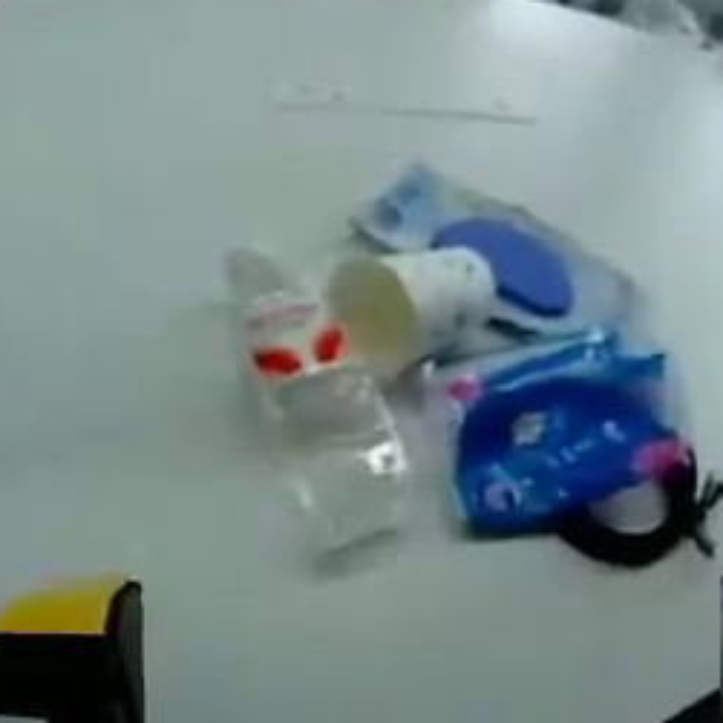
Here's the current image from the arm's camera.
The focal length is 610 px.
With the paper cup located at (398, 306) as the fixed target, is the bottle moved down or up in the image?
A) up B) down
A) up
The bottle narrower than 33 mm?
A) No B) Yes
A) No
